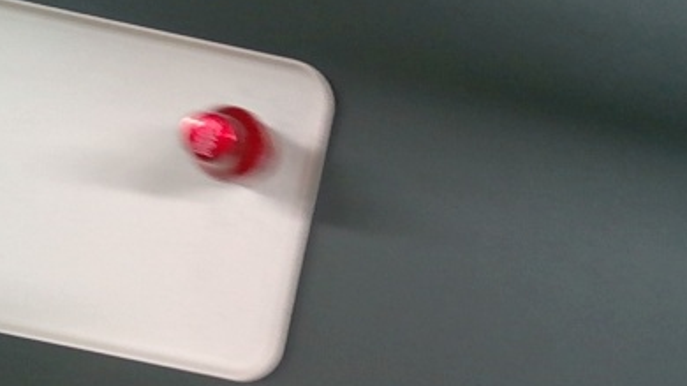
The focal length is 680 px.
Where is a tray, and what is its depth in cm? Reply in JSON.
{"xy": [32, 173], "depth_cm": 55.8}
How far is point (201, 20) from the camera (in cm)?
55.1
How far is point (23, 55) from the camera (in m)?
0.549
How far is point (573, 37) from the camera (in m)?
0.563
